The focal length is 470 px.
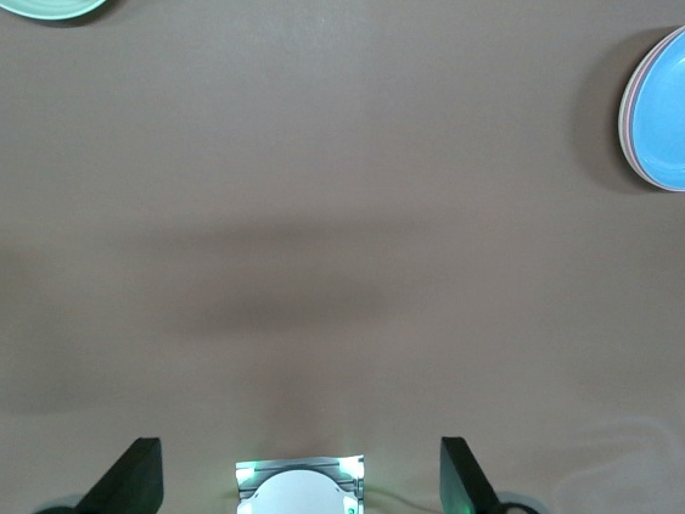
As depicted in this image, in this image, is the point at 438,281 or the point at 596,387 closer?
the point at 438,281

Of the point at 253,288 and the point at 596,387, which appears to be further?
the point at 596,387

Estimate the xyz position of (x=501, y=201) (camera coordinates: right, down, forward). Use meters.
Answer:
(0.206, -0.071, 0.614)

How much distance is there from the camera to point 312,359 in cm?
65.5

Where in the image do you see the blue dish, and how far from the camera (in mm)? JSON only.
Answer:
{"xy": [680, 101], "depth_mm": 593}

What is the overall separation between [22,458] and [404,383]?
1.844 feet

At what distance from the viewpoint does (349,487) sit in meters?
0.731

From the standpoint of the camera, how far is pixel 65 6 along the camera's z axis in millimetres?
487

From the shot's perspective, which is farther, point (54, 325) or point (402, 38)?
point (54, 325)

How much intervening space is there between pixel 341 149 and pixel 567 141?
286mm

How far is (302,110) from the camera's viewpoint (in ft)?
1.818

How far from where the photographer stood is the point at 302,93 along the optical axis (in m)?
0.548

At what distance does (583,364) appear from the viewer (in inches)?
27.76

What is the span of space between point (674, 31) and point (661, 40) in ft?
0.056

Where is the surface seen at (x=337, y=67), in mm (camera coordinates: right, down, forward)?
(-6, -216, 544)

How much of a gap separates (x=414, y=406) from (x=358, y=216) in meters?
0.302

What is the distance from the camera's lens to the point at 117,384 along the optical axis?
0.636m

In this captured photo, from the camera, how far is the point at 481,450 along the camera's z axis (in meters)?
0.735
